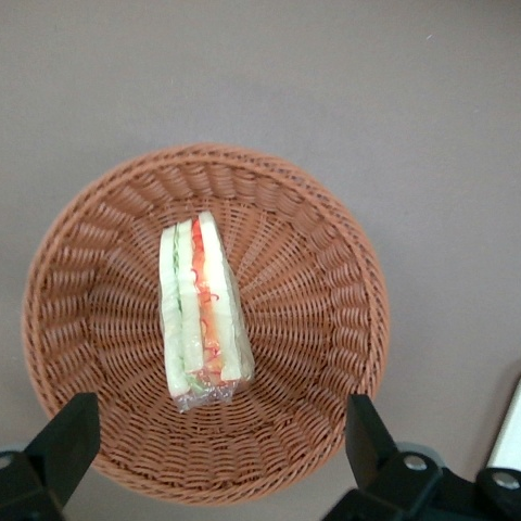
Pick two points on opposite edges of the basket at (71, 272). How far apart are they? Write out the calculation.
Physical size ≈ 29.0 cm
Edge pixels: (83, 191), (332, 456)
Apparent size = √((332 - 83)² + (456 - 191)²) = 364 px
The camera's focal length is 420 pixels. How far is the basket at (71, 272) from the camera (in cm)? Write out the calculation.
Distance = focal length × physical size / apparent size = 420 × 29.0 / 364 = 33.5 cm
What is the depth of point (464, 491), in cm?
10.0
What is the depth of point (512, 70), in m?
0.383
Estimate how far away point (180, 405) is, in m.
0.269
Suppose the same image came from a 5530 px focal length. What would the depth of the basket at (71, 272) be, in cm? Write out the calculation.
Distance = focal length × physical size / apparent size = 5530 × 29.0 / 364 = 440.6 cm
